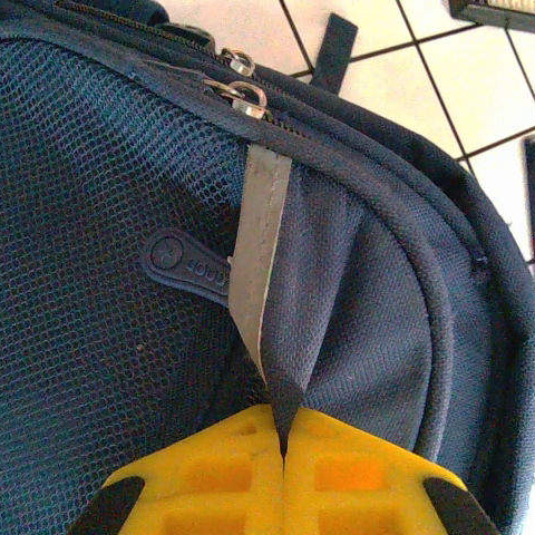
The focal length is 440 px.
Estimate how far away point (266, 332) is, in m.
0.08
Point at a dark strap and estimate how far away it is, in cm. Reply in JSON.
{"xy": [334, 52], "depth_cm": 32.4}
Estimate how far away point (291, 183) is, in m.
0.09
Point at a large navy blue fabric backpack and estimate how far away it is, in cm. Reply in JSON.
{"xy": [87, 133], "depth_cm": 10.2}
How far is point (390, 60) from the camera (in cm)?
34.0
